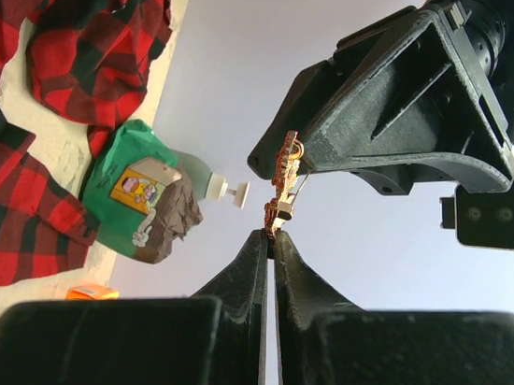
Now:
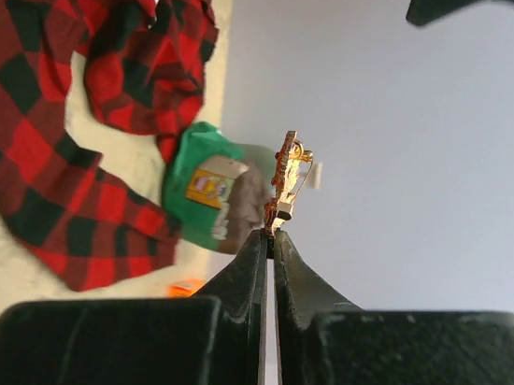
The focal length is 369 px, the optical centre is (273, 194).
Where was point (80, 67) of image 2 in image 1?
[26, 35]
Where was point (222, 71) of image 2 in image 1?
[165, 72]
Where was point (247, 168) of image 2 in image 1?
[180, 176]
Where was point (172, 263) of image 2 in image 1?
[82, 265]
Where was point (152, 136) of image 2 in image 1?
[86, 126]
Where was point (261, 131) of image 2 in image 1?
[193, 140]
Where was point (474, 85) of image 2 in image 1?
hidden
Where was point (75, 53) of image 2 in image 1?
[25, 18]
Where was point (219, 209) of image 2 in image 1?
[145, 214]
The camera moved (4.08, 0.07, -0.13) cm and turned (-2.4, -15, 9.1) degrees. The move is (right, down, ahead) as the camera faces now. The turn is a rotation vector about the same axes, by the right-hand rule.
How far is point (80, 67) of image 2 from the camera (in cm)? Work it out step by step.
Same point in image 1: (26, 35)
Lens distortion: small
Without the rotation = (26, 35) rotated by (2.4, 15, -9.1) degrees = (125, 68)
Parallax in x = 125 - 80 = 45 px
Pixels from centre = 125 - 273 = -148 px
Depth = (focal length * move right - pixels from centre * move ahead) / parallax = (369 * 4.08 - (-148) * (-0.13)) / 45 = (1505.52 - 19.24) / 45 = 1486.28 / 45 = 33.0 cm
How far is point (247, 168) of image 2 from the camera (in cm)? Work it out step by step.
Same point in image 1: (180, 176)
Lens distortion: small
Without the rotation = (180, 176) rotated by (2.4, 15, -9.1) degrees = (275, 168)
Parallax in x = 275 - 247 = 28 px
Pixels from centre = 275 - 273 = 2 px
Depth = (focal length * move right - pixels from centre * move ahead) / parallax = (369 * 4.08 - 2 * (-0.13)) / 28 = (1505.52 - (-0.26)) / 28 = 1505.78 / 28 = 53.8 cm
